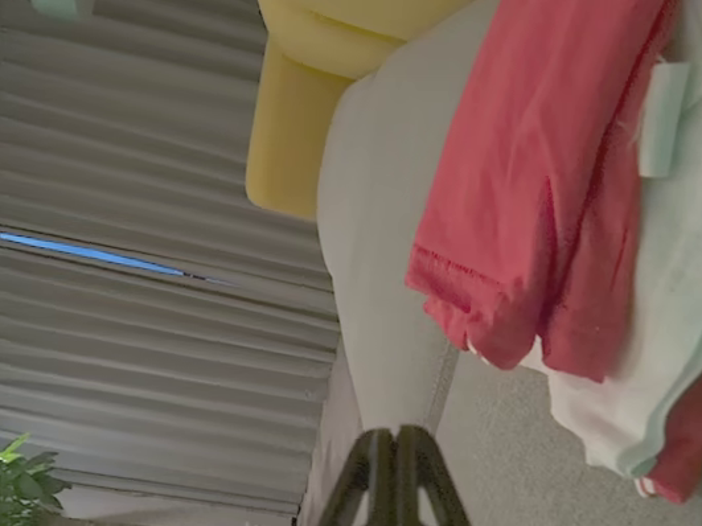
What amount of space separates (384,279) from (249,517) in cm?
375.6

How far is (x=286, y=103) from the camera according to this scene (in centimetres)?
280.6

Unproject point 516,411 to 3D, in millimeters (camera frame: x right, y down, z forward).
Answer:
(75, 67, 287)

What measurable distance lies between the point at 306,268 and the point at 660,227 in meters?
3.710

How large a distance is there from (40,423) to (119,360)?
66.2 centimetres

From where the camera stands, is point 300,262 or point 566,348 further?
point 300,262

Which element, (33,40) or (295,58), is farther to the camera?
(33,40)

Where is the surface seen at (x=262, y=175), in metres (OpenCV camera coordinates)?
(-0.372, -0.358, 2.907)

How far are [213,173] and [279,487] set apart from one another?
1.977 metres

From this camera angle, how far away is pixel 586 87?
17.0 centimetres

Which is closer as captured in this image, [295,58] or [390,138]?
[390,138]

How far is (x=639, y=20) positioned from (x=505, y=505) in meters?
0.192

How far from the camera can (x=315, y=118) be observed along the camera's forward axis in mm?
2821

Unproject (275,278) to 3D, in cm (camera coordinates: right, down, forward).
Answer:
(-43.6, 9.5, 386.6)

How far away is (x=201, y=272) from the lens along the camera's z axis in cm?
384.1

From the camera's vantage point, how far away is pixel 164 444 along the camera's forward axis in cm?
403.2

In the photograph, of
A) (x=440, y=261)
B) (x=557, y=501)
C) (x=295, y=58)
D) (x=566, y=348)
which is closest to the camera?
(x=566, y=348)

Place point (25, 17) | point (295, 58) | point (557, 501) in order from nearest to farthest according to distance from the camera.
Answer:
point (557, 501) → point (295, 58) → point (25, 17)

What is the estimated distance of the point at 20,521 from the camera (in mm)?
3128

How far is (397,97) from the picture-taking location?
3.453 feet

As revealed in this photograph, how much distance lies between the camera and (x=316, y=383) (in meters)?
3.999

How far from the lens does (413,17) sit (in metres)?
1.173

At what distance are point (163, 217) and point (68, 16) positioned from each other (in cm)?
105.7
